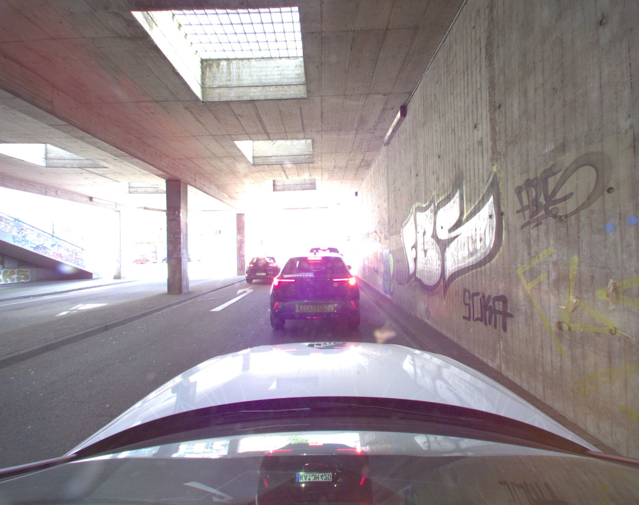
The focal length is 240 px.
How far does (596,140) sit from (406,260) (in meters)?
4.17

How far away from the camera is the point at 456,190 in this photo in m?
3.61

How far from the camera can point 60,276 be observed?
50.3 feet

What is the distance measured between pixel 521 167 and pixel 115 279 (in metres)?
20.5

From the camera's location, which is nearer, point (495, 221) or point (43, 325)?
point (495, 221)

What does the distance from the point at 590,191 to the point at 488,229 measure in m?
1.13

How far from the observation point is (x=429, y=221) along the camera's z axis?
458 cm

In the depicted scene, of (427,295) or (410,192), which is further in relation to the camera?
(410,192)

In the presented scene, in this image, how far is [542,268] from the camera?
7.36 feet

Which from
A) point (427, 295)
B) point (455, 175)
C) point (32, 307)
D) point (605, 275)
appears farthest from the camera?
point (32, 307)

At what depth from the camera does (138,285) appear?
12718mm

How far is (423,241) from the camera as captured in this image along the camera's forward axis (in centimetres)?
482

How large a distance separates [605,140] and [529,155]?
0.64 meters

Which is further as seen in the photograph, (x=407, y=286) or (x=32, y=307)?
(x=32, y=307)

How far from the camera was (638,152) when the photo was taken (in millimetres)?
1547

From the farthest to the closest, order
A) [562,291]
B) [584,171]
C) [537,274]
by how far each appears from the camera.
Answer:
[537,274]
[562,291]
[584,171]

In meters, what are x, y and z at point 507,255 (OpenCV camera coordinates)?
(2.05, 0.04, 2.67)

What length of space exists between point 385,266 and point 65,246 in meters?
18.1

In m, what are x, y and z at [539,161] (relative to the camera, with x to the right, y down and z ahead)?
(2.02, -0.83, 2.25)

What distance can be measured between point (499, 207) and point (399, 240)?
11.9 ft

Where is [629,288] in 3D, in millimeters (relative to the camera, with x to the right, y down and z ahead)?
(2056, 249, 1610)

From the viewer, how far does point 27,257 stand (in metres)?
13.0

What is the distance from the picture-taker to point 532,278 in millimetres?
2353
